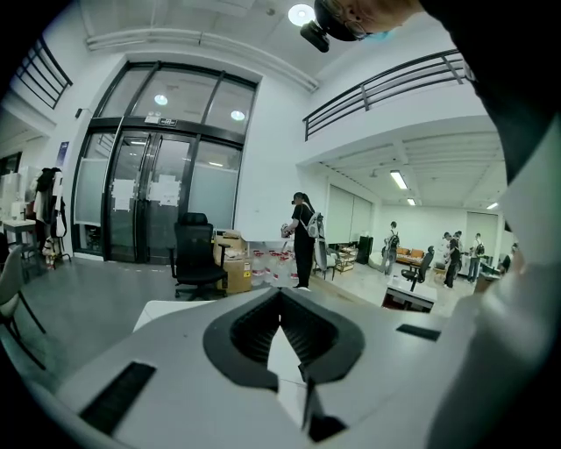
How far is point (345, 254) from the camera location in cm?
375.3

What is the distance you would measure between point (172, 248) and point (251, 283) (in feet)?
3.769

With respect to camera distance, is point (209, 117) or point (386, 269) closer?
point (209, 117)

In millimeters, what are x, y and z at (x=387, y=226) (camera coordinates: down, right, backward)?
(103, 4510, -4705)

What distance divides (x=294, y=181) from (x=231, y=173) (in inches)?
52.77

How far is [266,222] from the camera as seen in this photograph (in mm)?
2636

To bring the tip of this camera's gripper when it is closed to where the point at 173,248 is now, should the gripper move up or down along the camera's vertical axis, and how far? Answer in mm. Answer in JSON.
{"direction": "down", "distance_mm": 184}

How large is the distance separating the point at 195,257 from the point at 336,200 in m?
3.801

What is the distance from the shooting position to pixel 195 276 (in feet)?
3.773

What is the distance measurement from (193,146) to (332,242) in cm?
426.2

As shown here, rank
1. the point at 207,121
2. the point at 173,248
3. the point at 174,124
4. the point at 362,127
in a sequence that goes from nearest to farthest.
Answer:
the point at 173,248, the point at 362,127, the point at 174,124, the point at 207,121

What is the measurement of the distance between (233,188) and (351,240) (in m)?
4.185

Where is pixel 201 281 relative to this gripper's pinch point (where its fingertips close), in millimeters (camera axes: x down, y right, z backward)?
(510, -794, -1030)

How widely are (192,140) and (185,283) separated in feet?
8.138

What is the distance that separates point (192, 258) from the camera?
1.516m

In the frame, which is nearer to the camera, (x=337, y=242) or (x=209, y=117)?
(x=209, y=117)

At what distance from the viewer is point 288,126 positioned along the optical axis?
2.658 m

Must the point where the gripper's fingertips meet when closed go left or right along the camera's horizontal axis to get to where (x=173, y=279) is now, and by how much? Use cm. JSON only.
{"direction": "left", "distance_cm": 168.9}

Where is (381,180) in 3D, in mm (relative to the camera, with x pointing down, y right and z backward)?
(-1312, 3001, -3283)

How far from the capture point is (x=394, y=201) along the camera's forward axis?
446.9cm

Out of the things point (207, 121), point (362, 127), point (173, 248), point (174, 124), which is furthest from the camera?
point (207, 121)

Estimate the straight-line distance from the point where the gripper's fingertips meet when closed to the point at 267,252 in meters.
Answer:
2.171

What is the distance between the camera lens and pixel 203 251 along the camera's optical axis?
162.8cm

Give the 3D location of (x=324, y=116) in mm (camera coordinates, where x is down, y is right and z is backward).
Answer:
(-2333, 948, -2317)

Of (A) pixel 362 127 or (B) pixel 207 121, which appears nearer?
(A) pixel 362 127

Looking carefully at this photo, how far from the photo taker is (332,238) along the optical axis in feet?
12.740

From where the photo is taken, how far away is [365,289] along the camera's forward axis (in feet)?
8.009
